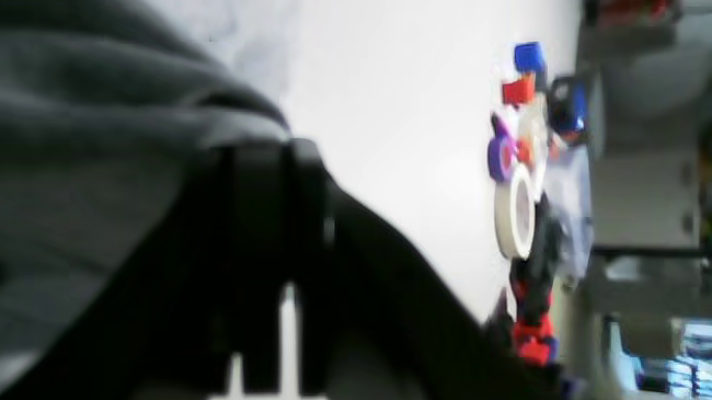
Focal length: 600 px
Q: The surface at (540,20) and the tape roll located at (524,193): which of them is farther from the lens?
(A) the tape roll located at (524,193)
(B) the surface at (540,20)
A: B
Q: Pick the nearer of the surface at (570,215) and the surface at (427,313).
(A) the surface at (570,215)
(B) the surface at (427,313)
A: B
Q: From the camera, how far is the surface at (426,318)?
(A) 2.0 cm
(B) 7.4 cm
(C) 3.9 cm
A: B
